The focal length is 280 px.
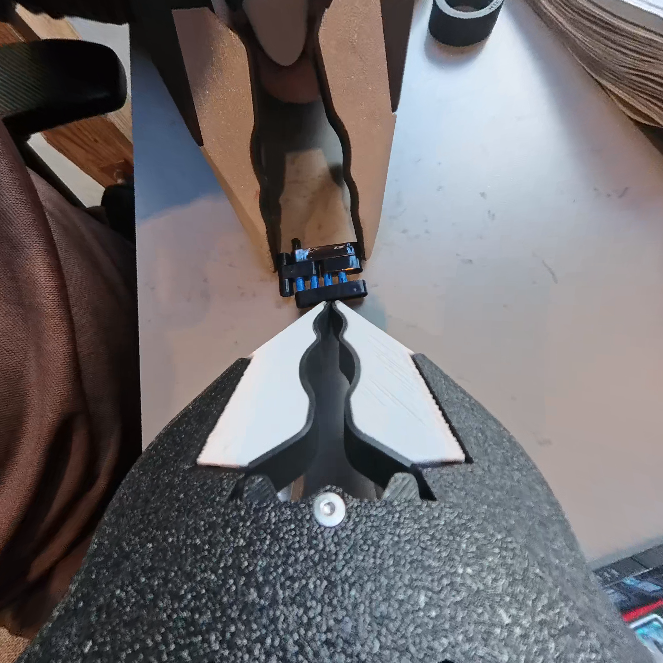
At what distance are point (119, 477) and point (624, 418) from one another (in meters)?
0.322

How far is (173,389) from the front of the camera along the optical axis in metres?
0.153

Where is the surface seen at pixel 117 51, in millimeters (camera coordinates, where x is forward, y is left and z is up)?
(1065, 820, 1073)

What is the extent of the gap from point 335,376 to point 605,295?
145 millimetres

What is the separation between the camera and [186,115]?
114 millimetres

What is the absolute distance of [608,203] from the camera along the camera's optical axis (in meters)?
0.153

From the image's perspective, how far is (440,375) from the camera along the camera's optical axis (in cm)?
8.9

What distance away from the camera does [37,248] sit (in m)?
0.161

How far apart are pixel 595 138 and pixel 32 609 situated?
49.1 centimetres

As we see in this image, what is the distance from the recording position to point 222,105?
0.113 m

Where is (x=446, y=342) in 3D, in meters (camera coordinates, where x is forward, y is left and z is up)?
(0.145, -0.060, -0.006)

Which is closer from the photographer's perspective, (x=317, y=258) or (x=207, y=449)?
(x=207, y=449)

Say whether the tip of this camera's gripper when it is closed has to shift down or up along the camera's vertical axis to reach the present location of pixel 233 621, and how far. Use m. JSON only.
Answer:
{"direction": "down", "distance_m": 0.055}

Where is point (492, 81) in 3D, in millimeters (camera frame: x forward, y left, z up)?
(176, -102, 159)

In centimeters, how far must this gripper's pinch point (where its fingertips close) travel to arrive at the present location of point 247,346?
5.1

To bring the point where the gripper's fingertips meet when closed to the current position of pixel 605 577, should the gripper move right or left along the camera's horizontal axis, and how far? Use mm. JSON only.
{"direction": "right", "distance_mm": 110}

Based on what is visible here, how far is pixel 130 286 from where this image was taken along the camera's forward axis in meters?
0.234

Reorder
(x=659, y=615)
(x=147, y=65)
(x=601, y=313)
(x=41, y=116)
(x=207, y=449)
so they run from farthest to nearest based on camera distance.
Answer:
(x=41, y=116) → (x=147, y=65) → (x=601, y=313) → (x=659, y=615) → (x=207, y=449)

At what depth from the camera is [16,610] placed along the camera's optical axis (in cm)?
20.3

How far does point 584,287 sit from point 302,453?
16.6cm

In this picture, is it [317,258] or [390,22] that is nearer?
[390,22]

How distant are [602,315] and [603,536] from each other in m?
0.101

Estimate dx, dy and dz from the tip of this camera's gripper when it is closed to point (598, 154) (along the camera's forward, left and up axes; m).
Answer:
(0.007, -0.153, 0.087)

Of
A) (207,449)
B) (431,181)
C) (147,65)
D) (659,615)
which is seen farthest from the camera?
(147,65)

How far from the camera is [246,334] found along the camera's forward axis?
15.6 centimetres

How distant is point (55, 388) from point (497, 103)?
12.54 inches

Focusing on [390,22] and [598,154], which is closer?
[390,22]
